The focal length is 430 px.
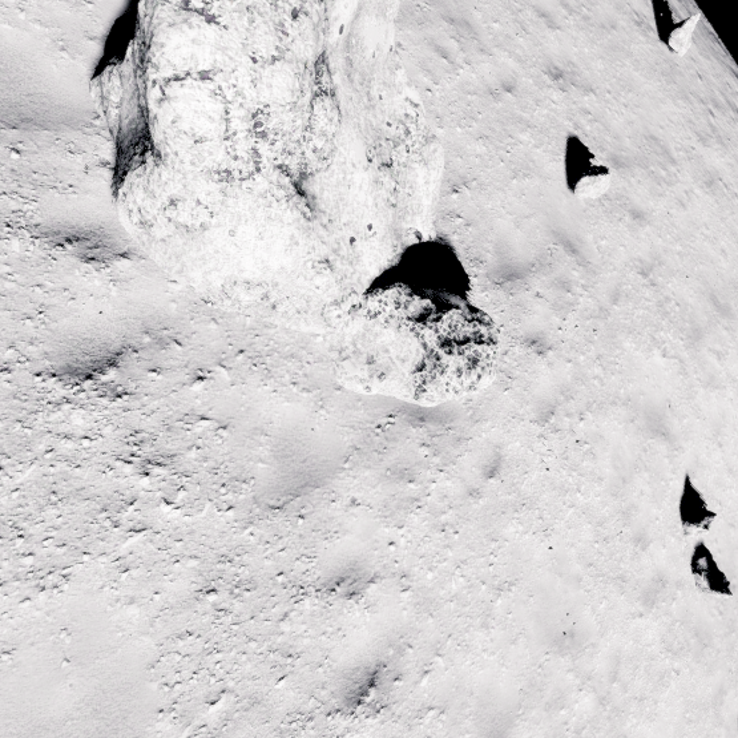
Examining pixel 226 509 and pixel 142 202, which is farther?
pixel 226 509

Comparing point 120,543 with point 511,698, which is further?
point 511,698

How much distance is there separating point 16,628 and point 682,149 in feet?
45.4

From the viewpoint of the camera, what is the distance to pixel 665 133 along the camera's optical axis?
9.42m

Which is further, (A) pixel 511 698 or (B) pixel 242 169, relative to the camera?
(A) pixel 511 698

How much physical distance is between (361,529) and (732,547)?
959 centimetres

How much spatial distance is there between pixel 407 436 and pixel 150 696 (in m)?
3.33

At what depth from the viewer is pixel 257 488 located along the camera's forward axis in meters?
4.18

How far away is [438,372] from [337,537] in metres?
2.07

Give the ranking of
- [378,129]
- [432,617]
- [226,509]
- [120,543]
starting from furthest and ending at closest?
[432,617] → [378,129] → [226,509] → [120,543]

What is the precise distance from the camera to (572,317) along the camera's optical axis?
713 cm

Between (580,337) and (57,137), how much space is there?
24.2 feet

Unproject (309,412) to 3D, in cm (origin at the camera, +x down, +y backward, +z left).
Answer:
(46, -457, 64)

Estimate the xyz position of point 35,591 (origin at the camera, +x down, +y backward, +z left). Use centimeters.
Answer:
(165, -322, 249)

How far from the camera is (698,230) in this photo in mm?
9887

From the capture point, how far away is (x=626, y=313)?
8000mm

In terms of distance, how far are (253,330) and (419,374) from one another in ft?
6.20

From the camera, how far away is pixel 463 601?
538 centimetres

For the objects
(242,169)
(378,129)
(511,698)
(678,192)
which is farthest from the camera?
(678,192)

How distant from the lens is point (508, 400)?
20.2 feet

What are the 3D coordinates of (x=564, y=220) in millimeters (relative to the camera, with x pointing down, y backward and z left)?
(-2577, -7277, -3366)

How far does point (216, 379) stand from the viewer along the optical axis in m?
4.10

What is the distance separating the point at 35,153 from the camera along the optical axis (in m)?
3.54
